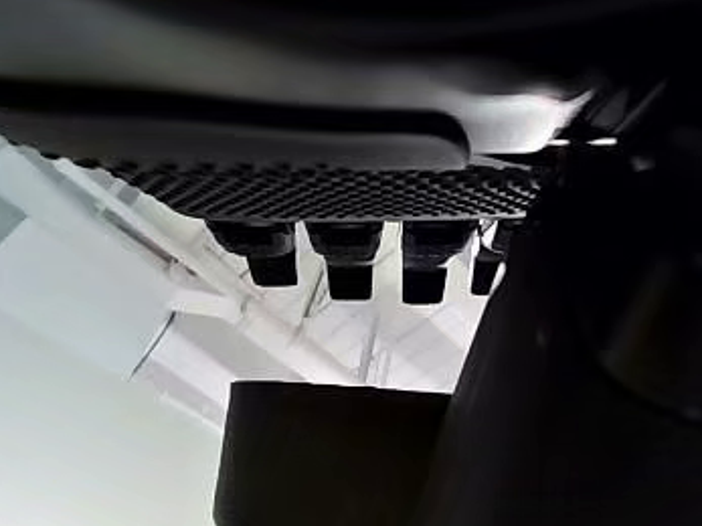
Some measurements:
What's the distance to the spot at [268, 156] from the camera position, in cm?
6.7cm.
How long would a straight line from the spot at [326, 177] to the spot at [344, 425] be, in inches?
1.5in.
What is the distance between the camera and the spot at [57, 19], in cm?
5.3cm.
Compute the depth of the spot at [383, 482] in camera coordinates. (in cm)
8.6cm.
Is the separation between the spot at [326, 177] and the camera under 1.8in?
No.
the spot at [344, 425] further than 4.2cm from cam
Yes.
